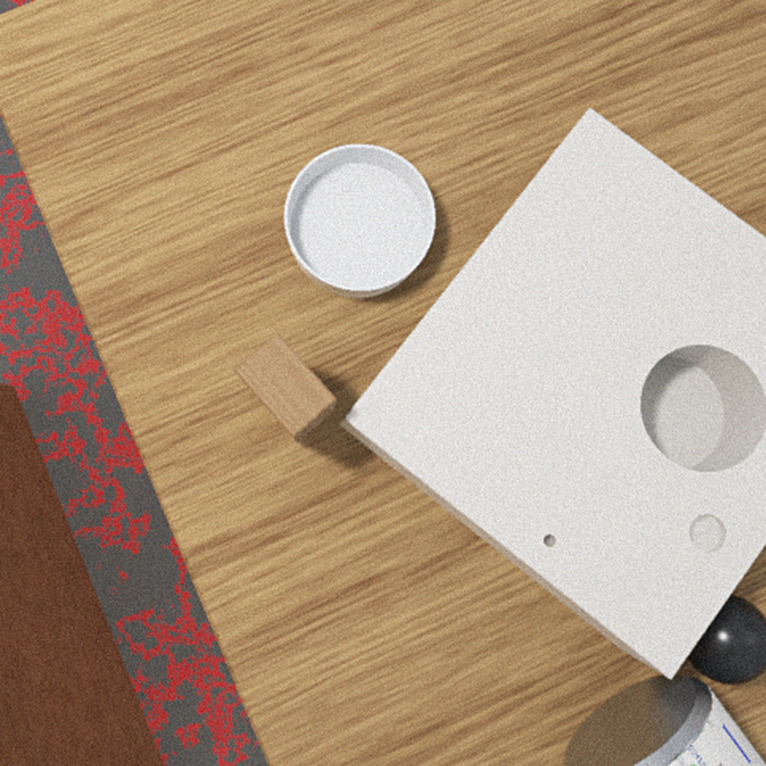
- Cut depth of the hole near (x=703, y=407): 4.0 centimetres
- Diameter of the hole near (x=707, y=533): 1.6 centimetres
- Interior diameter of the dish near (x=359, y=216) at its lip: 7.0 centimetres
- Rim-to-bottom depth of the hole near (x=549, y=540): 0.8 centimetres
